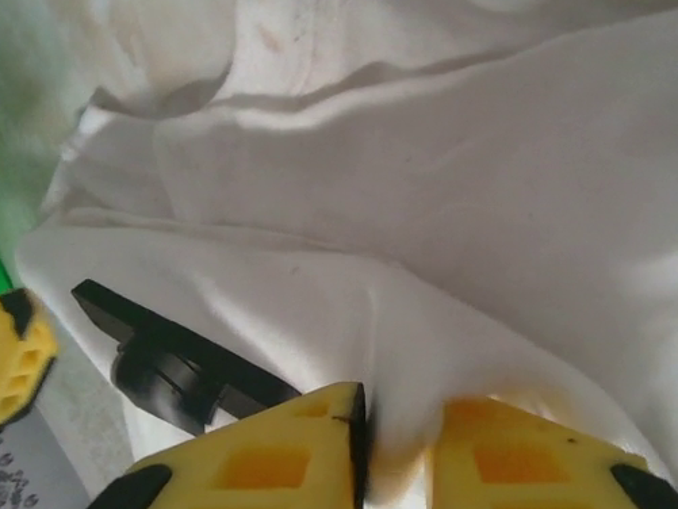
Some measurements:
- Say how far the tool tip is from the white cloth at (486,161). (in m) Number only.
= 0.060
